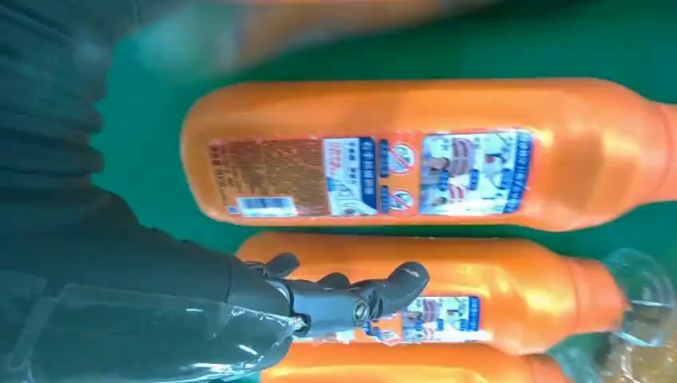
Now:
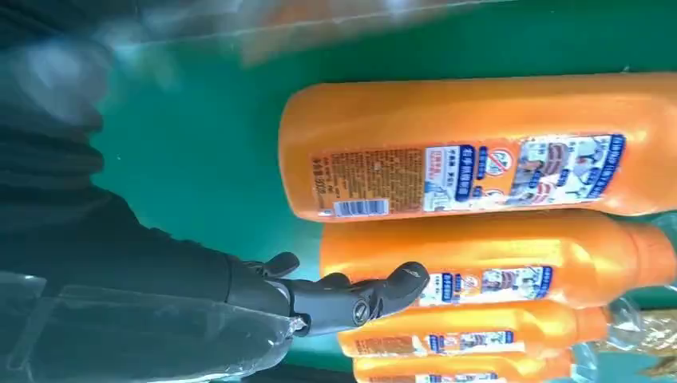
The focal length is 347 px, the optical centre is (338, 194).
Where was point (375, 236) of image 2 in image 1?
[270, 91]
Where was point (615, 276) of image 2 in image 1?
[630, 154]
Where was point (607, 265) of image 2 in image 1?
[618, 133]
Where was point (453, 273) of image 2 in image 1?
[377, 138]
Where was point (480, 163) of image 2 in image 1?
moved
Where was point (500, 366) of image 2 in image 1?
out of view
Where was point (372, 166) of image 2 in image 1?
moved
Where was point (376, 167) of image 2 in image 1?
moved
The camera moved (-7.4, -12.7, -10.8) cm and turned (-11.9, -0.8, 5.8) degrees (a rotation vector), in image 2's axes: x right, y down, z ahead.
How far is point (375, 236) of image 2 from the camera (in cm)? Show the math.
Same point in image 1: (270, 91)
Lens distortion: small
Corrected for the turn = (270, 91) rotated by (11.9, 0.8, -5.8) degrees = (255, 15)
Disparity in y = 15 − 236 = -221 px
Pixels from centre = 15 − 194 = -179 px
Depth = (focal length × move down − pixels from centre × move ahead) / disparity = (347 × (-12.7) − (-179) × (-10.8)) / (-221) = (-4406.9 − 1933.2) / (-221) = -6340.1 / (-221) = 28.7 cm
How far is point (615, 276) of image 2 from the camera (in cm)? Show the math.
Same point in image 1: (630, 154)
Lens distortion: small
Corrected for the turn = (630, 154) rotated by (11.9, 0.8, -5.8) degrees = (646, 45)
Disparity in y = 45 − 276 = -231 px
Pixels from centre = 45 − 194 = -149 px
Depth = (focal length × move down − pixels from centre × move ahead) / disparity = (347 × (-12.7) − (-149) × (-10.8)) / (-231) = (-4406.9 − 1609.2) / (-231) = -6016.1 / (-231) = 26.0 cm
